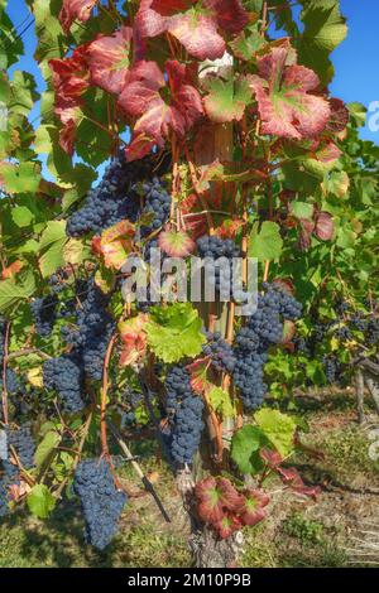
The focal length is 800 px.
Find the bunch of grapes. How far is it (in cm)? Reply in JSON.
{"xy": [260, 342], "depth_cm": 128.7}
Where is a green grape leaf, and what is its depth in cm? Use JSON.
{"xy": [174, 332], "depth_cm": 119.9}
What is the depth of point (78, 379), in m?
1.448
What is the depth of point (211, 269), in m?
1.227
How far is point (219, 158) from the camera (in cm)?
126.9
